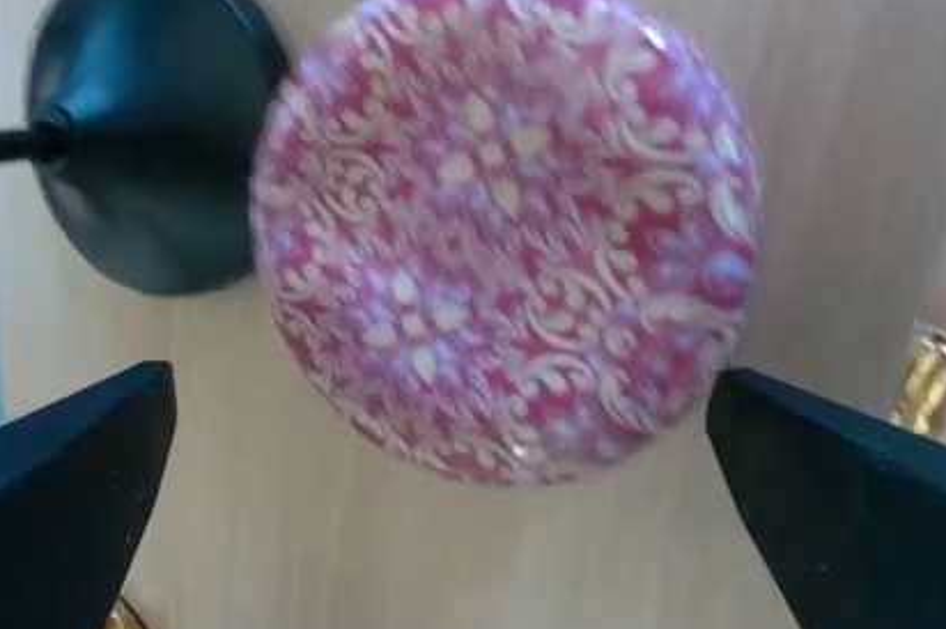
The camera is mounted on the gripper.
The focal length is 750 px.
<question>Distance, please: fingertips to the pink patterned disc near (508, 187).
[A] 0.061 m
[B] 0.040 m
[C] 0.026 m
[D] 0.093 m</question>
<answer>[B]</answer>
